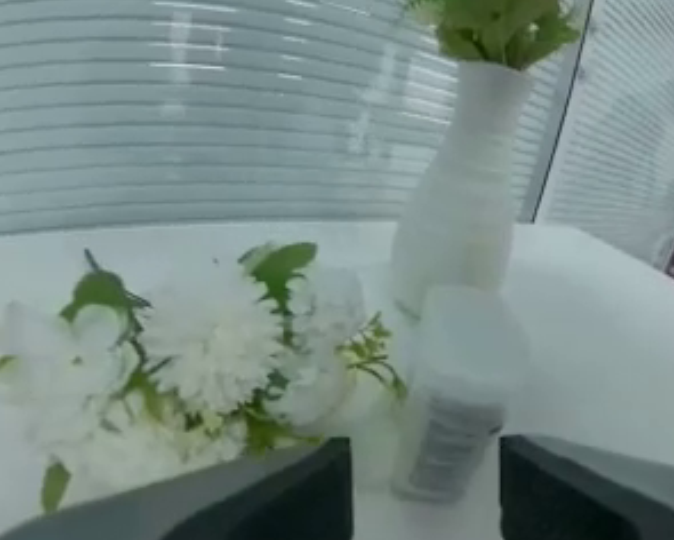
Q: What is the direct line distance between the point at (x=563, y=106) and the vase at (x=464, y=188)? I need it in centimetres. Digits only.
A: 54.2
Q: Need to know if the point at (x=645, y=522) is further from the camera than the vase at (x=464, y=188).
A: no
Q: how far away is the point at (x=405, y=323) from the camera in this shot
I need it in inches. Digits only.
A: 11.6
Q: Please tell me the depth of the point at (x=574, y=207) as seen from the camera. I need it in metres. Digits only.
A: 0.700
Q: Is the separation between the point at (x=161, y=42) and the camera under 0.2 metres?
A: no
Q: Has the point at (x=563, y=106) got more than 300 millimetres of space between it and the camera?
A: yes
